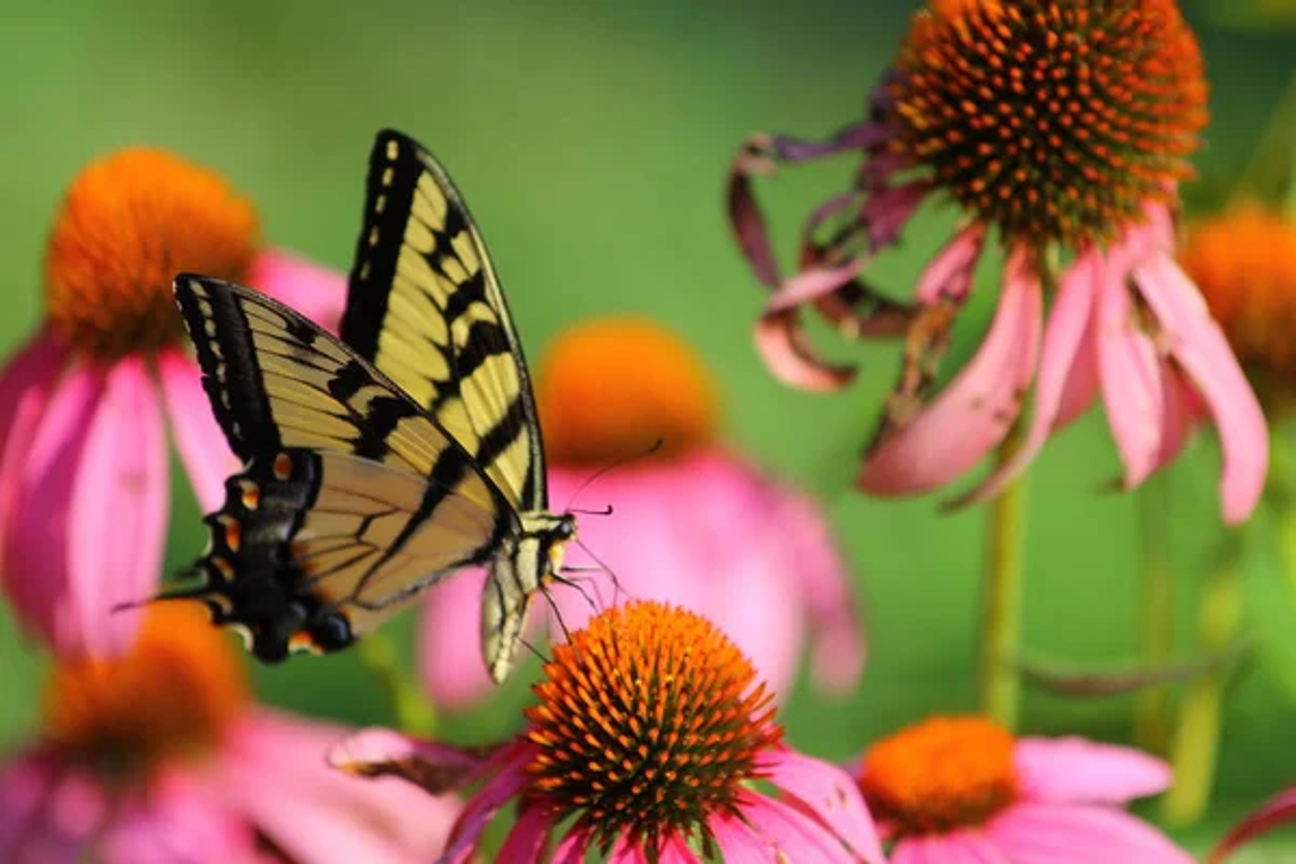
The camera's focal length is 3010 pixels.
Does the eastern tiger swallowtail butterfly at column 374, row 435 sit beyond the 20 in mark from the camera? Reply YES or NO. NO
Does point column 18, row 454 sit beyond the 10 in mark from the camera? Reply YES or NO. YES
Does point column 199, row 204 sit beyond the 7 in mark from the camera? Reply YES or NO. YES
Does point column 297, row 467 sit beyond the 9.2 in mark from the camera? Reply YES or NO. YES
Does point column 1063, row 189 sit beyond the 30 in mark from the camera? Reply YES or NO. NO
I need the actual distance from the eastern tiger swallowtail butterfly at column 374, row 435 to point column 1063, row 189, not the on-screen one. 8.7 cm
